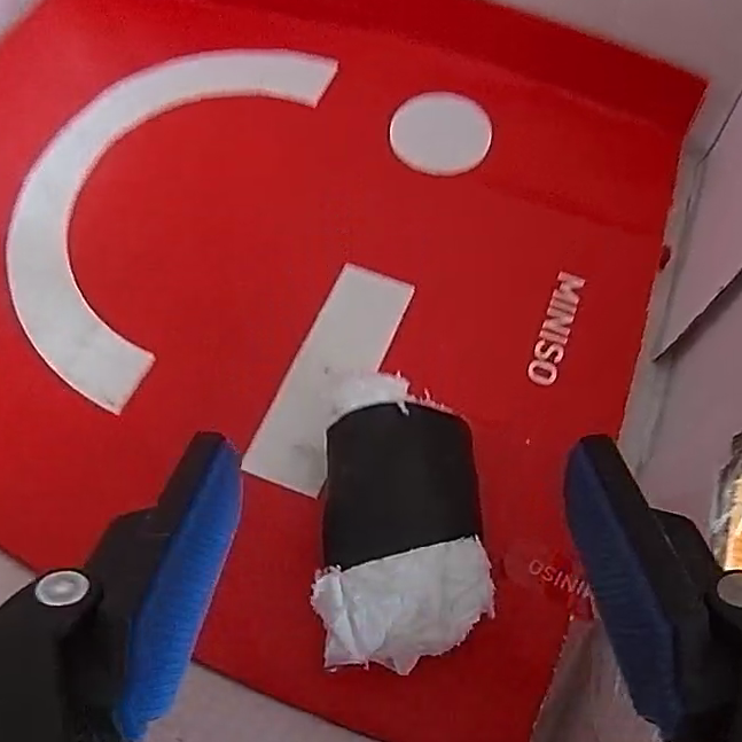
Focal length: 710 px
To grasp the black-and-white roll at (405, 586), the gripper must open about 3.5 cm.
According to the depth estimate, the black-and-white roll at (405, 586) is 13.6 cm from the camera.
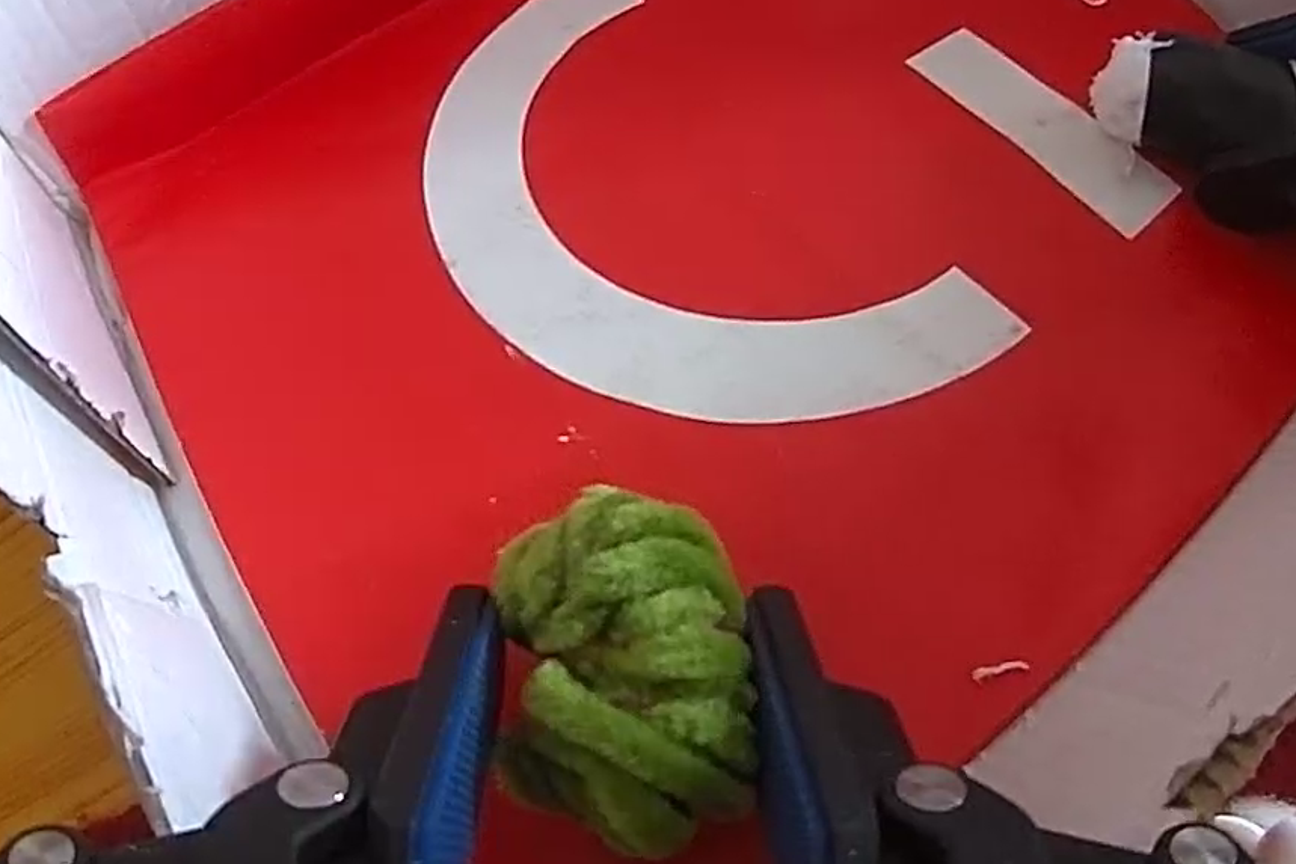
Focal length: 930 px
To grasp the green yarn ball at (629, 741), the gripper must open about 2.5 cm.
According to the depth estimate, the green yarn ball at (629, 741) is 9.2 cm from the camera.
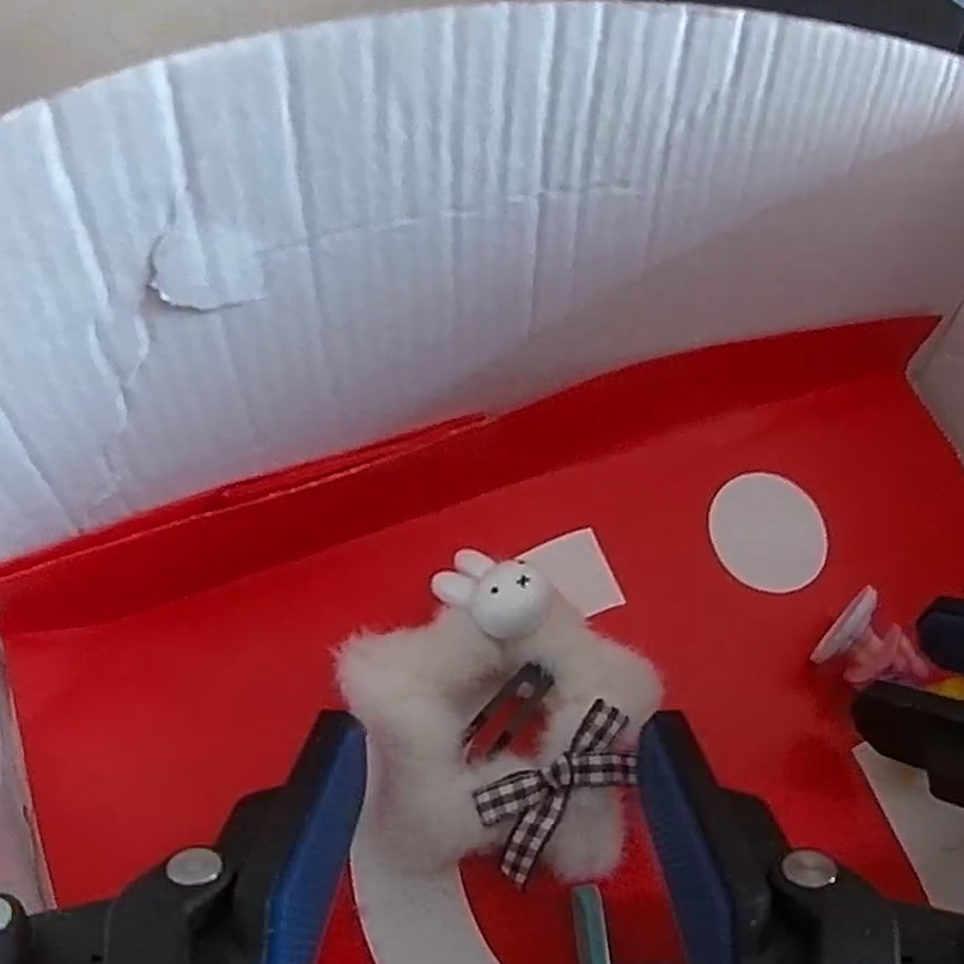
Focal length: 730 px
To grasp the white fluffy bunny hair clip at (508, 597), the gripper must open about 1.4 cm.
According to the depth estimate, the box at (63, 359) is 9.6 cm from the camera.
